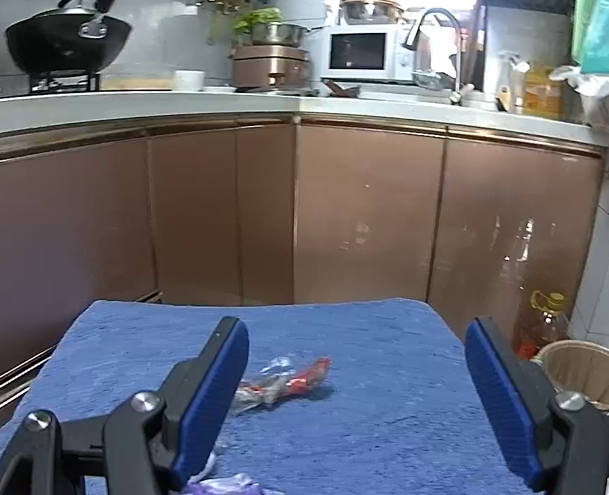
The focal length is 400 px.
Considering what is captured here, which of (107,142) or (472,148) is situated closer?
(107,142)

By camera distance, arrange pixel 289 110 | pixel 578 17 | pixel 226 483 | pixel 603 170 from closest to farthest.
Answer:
pixel 226 483
pixel 578 17
pixel 603 170
pixel 289 110

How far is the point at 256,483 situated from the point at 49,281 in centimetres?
44.4

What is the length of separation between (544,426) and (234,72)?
1.628 m

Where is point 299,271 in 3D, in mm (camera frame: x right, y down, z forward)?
(-18, 78, 1315)

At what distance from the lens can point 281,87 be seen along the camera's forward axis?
55.67 inches

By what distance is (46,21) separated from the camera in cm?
57.0

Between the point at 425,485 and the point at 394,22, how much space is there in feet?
5.482

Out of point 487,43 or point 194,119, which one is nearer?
point 194,119

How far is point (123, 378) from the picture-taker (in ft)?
1.462

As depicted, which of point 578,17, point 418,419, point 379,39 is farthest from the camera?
point 379,39

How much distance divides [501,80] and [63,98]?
1.454 metres

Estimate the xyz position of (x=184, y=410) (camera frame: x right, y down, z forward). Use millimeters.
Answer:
(-27, 35, 79)

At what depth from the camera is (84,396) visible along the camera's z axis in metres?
0.403

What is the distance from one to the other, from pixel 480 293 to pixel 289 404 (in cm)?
83.6

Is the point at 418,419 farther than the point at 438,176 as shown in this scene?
No

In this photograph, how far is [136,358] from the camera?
1.596 ft

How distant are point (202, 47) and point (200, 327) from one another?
1295mm

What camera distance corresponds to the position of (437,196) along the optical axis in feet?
3.423

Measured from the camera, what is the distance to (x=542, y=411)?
69 mm

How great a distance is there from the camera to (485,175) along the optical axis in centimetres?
96.7

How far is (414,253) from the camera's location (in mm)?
1125

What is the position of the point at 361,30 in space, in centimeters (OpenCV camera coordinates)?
(22.1, -90.9, 147.3)
